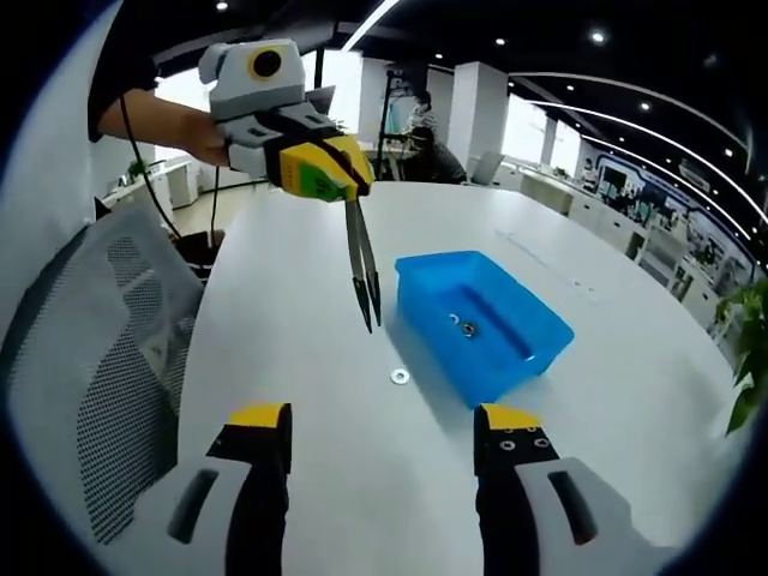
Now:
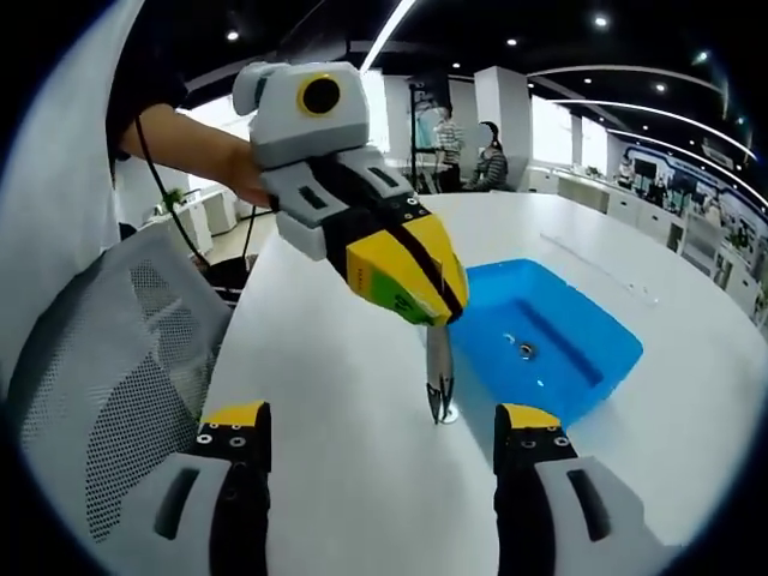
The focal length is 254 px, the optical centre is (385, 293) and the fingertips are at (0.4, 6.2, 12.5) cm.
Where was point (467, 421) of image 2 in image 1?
[419, 387]
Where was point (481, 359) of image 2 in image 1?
[429, 333]
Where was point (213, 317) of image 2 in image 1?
[185, 292]
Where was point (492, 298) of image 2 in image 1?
[441, 283]
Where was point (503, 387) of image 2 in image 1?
[448, 358]
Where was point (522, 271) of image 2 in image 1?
[470, 262]
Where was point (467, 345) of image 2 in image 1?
[419, 322]
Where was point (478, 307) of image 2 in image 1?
[428, 290]
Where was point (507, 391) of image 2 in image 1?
[451, 362]
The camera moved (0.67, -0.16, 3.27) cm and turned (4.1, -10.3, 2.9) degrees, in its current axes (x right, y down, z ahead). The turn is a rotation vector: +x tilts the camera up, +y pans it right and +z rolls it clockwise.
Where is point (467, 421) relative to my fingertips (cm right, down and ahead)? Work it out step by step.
Match in image 1: (419, 387)
Lens distortion: too large to triangulate
Estimated depth ≈ 15.7 cm
Right of the camera ≈ 5.8 cm
Down from the camera ≈ 9.1 cm
From the fingertips = (right, down, depth) - fingertips = (5.8, 9.1, 15.7) - (0.4, 6.2, 12.5) = (5.4, 2.9, 3.2) cm
Is that point where the fingertips would close? no
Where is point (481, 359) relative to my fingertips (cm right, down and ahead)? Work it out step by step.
Match in image 1: (429, 333)
Lens distortion: small
With the camera's turn undone = (429, 333) rotated by (-4.1, 10.3, -2.9) degrees = (482, 351)
Shift in y = 351 - 359 = -8 px, too small to triangulate
Estimated depth ≈ 18.6 cm
Right of the camera ≈ 7.6 cm
Down from the camera ≈ 5.2 cm
From the fingertips = (right, down, depth) - fingertips = (7.6, 5.2, 18.6) - (0.4, 6.2, 12.5) = (7.2, -1.0, 6.1) cm
Is that point where the fingertips would close? no
